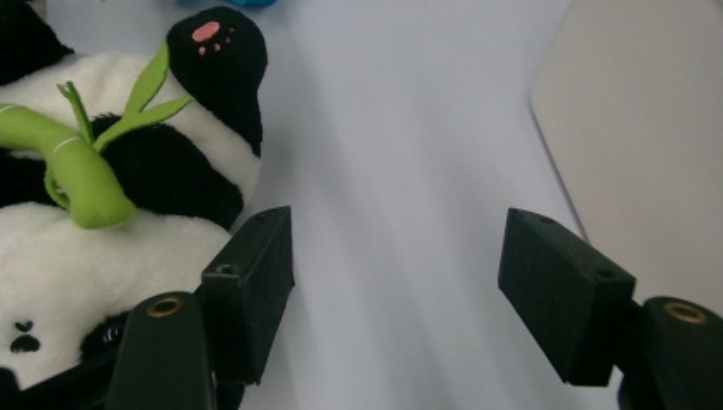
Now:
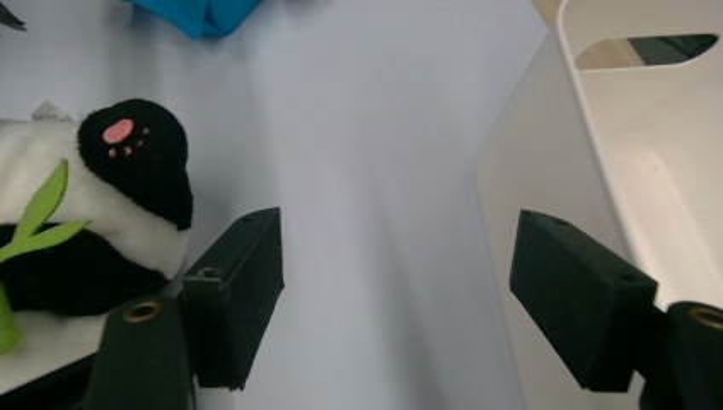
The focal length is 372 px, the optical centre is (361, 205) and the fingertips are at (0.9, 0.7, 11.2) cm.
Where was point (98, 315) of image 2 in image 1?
[189, 215]
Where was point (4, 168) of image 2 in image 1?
[100, 74]
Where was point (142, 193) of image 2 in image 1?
[225, 102]
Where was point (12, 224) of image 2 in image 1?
[116, 115]
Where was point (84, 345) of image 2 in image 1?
[184, 236]
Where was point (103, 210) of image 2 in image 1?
[190, 118]
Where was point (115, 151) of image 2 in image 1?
[204, 48]
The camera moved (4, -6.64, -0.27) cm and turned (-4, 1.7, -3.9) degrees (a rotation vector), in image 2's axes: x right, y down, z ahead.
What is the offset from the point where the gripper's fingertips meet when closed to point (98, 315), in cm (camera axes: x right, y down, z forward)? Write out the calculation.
Match in image 1: (189, 215)
Lens distortion: small
Without the rotation = (189, 215) rotated by (4, -1.7, 3.9) degrees = (176, 177)
Disparity in y = 177 - 315 = -138 px
Pixels from centre = 177 - 205 = -28 px
Depth = (focal length × move down - pixels from centre × move ahead) / disparity = (372 × (-6.64) - (-28) × (-0.27)) / (-138) = (-2470.08 - 7.56) / (-138) = -2477.64 / (-138) = 18.0 cm
Right of the camera ≈ -12.9 cm
Down from the camera ≈ 5.4 cm
From the fingertips = (right, down, depth) - fingertips = (-12.9, 5.4, 18.0) - (0.9, 0.7, 11.2) = (-13.8, 4.7, 6.8) cm
Would closing now pinch that exact spot? no
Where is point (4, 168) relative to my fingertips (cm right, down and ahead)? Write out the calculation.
Match in image 1: (100, 74)
Lens distortion: small
Without the rotation = (100, 74) rotated by (4, -1.7, 3.9) degrees = (86, 22)
Disparity in y = 22 - 168 = -146 px
Pixels from centre = 22 - 205 = -183 px
Depth = (focal length × move down - pixels from centre × move ahead) / disparity = (372 × (-6.64) - (-183) × (-0.27)) / (-146) = (-2470.08 - 49.41) / (-146) = -2519.49 / (-146) = 17.3 cm
Right of the camera ≈ -16.8 cm
Down from the camera ≈ -1.7 cm
From the fingertips = (right, down, depth) - fingertips = (-16.8, -1.7, 17.3) - (0.9, 0.7, 11.2) = (-17.7, -2.4, 6.1) cm
Would closing now pinch that exact spot? no
